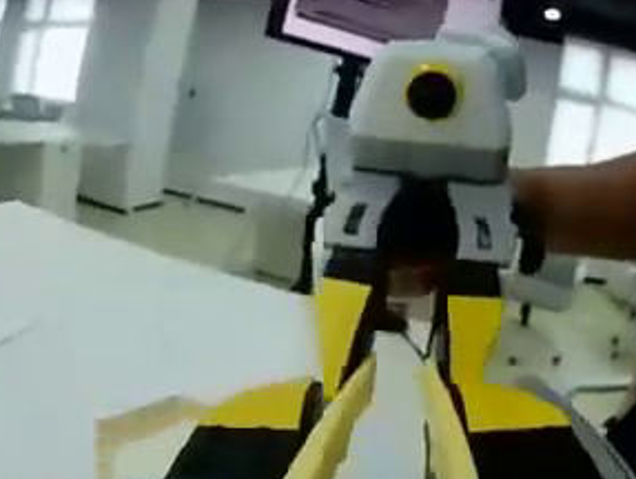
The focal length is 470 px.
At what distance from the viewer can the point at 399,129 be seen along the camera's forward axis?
210 mm

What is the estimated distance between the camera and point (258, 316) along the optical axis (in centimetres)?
86.2

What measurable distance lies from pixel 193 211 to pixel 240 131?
100.1 centimetres

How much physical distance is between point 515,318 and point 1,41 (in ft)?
22.439

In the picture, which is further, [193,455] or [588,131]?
[588,131]

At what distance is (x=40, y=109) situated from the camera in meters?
4.030

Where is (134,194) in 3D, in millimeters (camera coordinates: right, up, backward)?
(-1812, 401, -4336)

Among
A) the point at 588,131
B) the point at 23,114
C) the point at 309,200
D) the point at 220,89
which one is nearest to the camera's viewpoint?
the point at 309,200

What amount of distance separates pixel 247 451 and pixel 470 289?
113mm

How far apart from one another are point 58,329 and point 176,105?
4.456 m

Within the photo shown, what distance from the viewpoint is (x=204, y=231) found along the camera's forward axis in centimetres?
419.4

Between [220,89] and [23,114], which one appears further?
[220,89]

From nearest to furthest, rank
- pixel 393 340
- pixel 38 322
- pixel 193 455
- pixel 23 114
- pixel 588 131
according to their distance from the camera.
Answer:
pixel 193 455
pixel 38 322
pixel 393 340
pixel 23 114
pixel 588 131

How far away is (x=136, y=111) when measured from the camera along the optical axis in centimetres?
407.6

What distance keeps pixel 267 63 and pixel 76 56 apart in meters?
2.341

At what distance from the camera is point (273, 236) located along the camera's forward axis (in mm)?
2663

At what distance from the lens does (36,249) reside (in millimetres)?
906

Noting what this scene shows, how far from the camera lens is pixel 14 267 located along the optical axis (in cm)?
78.8

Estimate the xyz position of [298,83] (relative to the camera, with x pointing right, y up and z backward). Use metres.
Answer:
(-0.234, 1.657, -4.813)

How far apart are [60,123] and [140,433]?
4.658 meters

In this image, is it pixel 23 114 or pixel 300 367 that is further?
pixel 23 114

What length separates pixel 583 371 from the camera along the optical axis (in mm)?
2407

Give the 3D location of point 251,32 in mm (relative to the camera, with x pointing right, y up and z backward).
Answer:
(-788, 2272, -4824)
